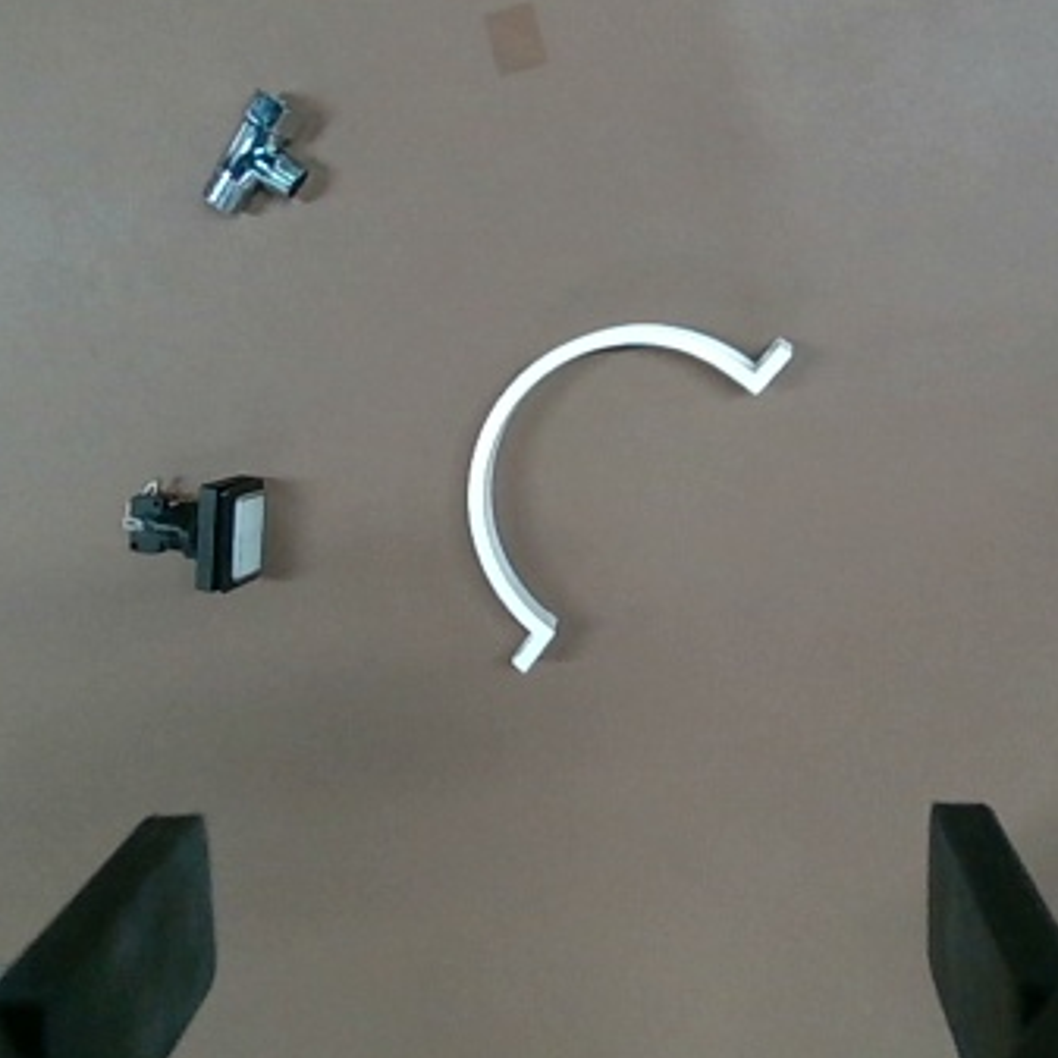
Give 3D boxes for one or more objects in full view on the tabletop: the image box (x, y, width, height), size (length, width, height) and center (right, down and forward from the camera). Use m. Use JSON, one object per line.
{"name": "white curved plastic part", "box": [468, 323, 326, 349], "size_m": [0.193, 0.091, 0.024], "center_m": [0.026, -0.038, 0.570]}
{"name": "black connector part", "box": [122, 474, 145, 119], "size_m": [0.064, 0.052, 0.030], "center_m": [-0.156, 0.000, 0.597]}

